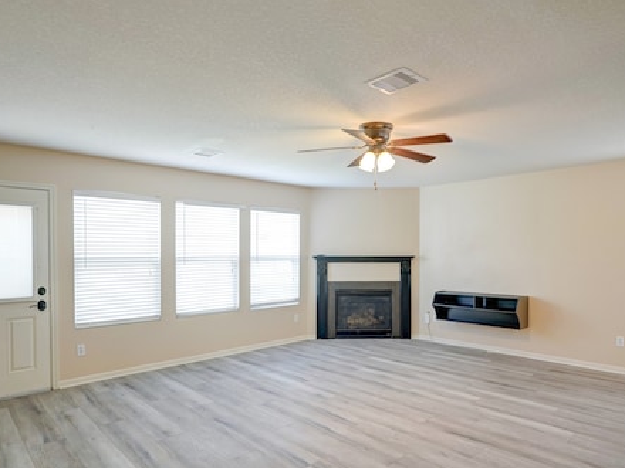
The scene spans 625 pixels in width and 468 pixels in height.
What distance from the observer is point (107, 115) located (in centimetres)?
344

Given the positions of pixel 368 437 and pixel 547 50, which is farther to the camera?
pixel 368 437

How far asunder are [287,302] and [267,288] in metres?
0.45

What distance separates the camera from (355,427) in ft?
10.5

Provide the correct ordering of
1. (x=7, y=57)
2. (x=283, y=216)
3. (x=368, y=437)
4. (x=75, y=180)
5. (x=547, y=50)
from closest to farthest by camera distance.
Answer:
(x=547, y=50)
(x=7, y=57)
(x=368, y=437)
(x=75, y=180)
(x=283, y=216)

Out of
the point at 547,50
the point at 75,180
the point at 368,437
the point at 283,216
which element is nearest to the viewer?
the point at 547,50

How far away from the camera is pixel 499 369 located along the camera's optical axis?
15.4 ft

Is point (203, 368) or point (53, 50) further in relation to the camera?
point (203, 368)

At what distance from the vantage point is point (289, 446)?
2.96 metres

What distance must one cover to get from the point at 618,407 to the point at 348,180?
424cm

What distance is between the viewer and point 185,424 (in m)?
3.42

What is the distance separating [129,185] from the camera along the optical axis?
513 centimetres

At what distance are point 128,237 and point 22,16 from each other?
3317mm

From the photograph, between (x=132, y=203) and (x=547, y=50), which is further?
(x=132, y=203)

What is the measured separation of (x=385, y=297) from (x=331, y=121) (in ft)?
13.0

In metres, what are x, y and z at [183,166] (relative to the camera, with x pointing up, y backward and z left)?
(0.84, -5.33, 1.59)

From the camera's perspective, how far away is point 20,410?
3.92 metres

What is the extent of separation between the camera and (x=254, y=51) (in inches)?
90.6

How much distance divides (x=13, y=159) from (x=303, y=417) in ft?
12.8

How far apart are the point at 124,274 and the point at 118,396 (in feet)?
4.82

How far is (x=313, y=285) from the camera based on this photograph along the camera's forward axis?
6.77 metres

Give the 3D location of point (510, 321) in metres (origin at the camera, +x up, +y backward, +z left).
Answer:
(-1.19, -5.13, -2.69)

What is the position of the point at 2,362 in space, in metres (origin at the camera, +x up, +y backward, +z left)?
(-1.31, -4.28, 3.08)
